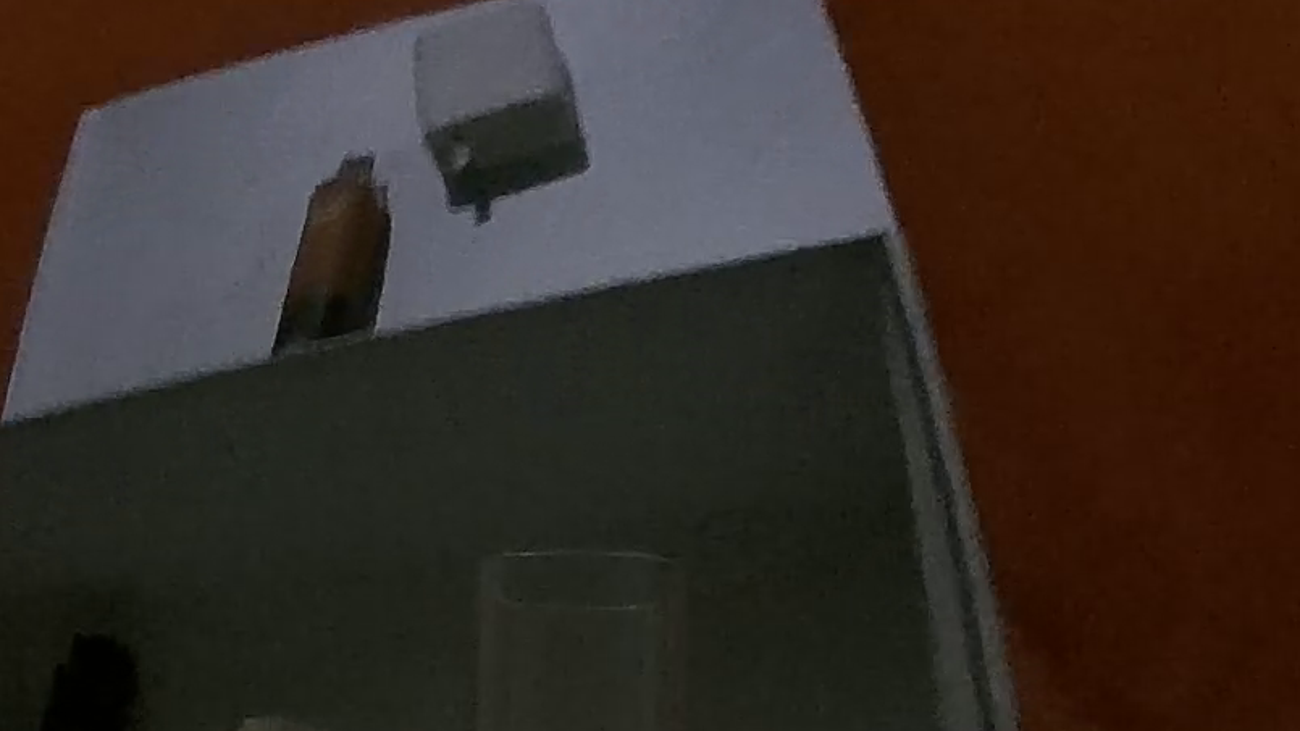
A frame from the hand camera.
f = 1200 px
Which side of centre, right or left, is the only one the small brown bottle at (341,244) is present in? Answer: left
Placing a thin print of this photo face up on a lightbox and looking down, which side would the open white box at (325,526) appear on: left or right? Answer: left
